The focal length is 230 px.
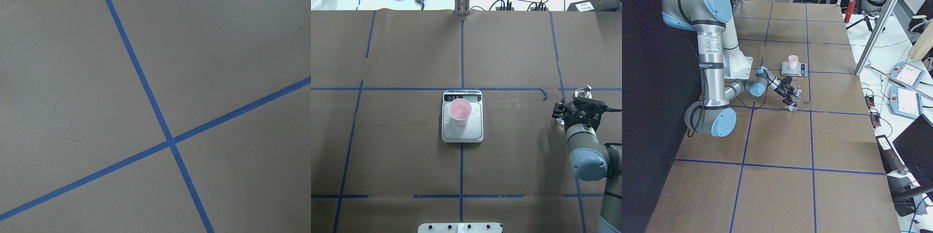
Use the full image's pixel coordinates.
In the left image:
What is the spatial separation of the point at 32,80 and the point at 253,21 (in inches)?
15.34

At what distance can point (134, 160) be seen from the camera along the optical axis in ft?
1.181

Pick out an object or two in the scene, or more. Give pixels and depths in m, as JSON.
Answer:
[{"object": "blue tape grid", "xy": [170, 141], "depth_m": 0.355}]

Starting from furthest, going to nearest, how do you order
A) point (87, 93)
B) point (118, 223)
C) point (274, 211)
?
point (87, 93) → point (118, 223) → point (274, 211)

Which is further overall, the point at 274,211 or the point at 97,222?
the point at 97,222

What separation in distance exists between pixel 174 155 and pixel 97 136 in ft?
0.428

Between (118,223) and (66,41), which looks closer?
(118,223)

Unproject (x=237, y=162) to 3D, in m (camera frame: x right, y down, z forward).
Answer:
(0.122, 0.067, 0.338)

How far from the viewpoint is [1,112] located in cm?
40.4

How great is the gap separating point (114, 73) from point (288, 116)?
28.1cm

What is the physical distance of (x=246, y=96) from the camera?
0.348 m

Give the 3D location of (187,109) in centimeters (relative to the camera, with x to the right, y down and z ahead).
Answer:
(5.0, -1.3, 35.8)

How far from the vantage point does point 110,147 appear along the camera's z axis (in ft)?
1.207

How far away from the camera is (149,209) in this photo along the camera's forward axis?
348 mm

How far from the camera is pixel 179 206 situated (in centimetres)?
34.2

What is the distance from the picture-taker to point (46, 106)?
0.393 metres

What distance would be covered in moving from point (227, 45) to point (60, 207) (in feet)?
1.232

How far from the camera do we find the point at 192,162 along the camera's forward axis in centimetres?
34.7
